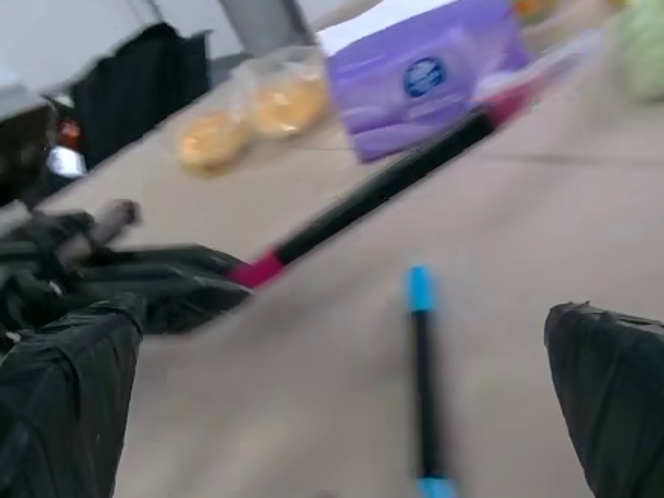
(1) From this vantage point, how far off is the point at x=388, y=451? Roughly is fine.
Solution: 201 millimeters.
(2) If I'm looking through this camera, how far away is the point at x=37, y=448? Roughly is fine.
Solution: 59 millimeters.
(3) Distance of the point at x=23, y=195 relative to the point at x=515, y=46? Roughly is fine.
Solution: 272 millimeters.
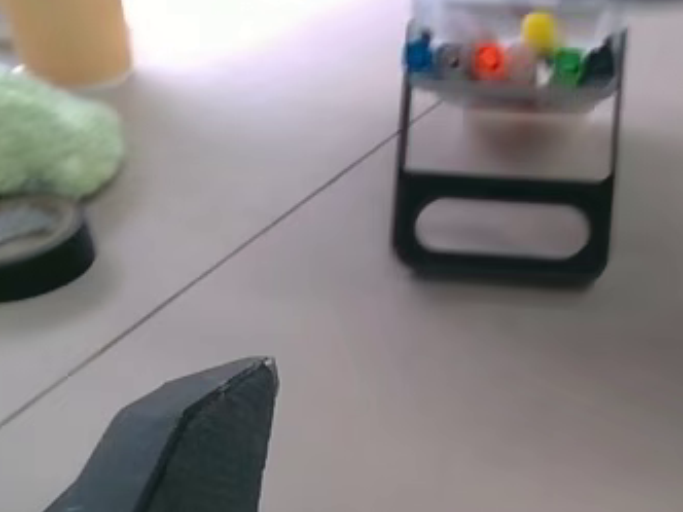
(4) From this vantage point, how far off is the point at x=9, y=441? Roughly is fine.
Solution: 233 millimeters.
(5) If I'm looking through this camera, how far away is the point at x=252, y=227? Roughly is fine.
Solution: 317 millimeters.
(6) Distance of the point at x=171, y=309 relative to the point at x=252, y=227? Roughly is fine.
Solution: 53 millimeters.
